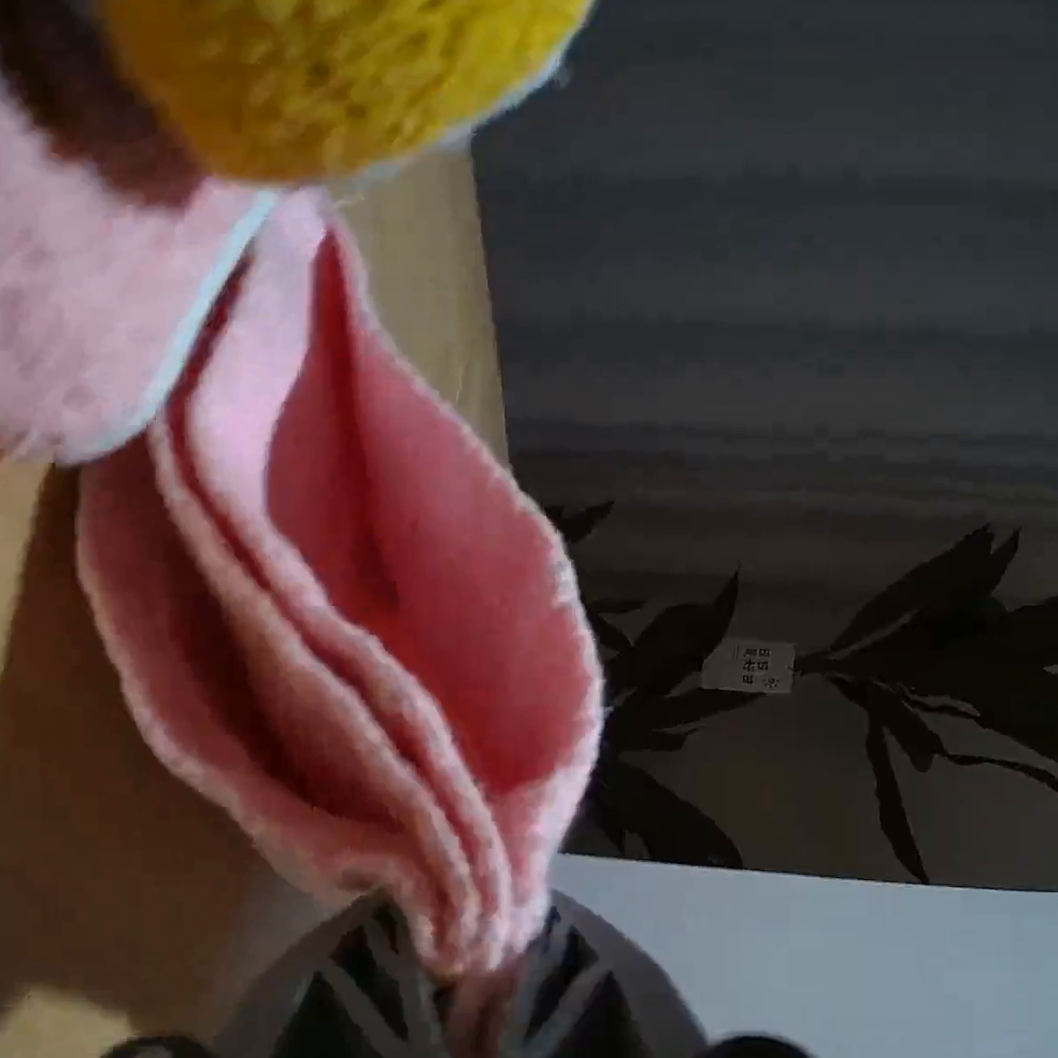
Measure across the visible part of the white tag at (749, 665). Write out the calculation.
True span ≈ 12.0 cm
Edges: (705, 662), (793, 668)
Span in the image = sqrt((793 - 705)^2 + (668 - 662)^2) = 88 px
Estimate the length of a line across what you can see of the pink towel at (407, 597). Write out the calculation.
True span ≈ 6.5 cm
Edges: (168, 763), (536, 508)
Span in the image = sqrt((536 - 168)^2 + (763 - 508)^2) = 448 px
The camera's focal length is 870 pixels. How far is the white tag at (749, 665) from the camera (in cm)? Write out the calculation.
Distance from the camera = focal length * true span / span in the image = 870 * 12.0 / 88 = 118.6 cm
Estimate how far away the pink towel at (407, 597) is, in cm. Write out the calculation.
Distance from the camera = focal length * true span / span in the image = 870 * 6.5 / 448 = 12.6 cm
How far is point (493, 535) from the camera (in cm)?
13.3
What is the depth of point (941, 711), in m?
1.181
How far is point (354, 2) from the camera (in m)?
0.062
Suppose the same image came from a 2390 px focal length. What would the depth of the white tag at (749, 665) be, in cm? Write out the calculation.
Distance from the camera = focal length * true span / span in the image = 2390 * 12.0 / 88 = 325.9 cm
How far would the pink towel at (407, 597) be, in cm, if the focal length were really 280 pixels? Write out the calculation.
Distance from the camera = focal length * true span / span in the image = 280 * 6.5 / 448 = 4.1 cm
